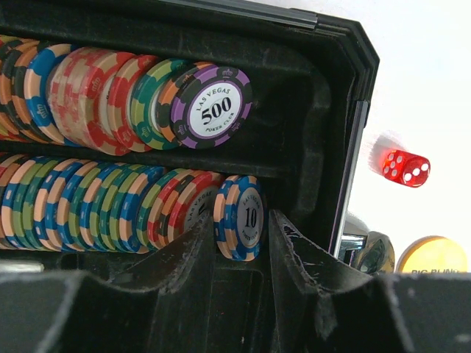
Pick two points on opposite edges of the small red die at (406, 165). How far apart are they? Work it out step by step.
True size: about 1.7 cm
Opposite edges: (401, 184), (410, 153)
Size in pixels = sqrt((410 - 401)^2 + (184 - 153)^2) = 32 px
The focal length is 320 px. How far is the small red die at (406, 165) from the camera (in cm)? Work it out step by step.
Distance = focal length * true size / size in pixels = 320 * 1.7 / 32 = 17.0 cm
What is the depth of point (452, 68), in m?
0.18
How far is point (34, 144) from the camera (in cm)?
12.7
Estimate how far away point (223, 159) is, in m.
0.14
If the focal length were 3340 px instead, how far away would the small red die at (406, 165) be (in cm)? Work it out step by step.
Distance = focal length * true size / size in pixels = 3340 * 1.7 / 32 = 177.4 cm
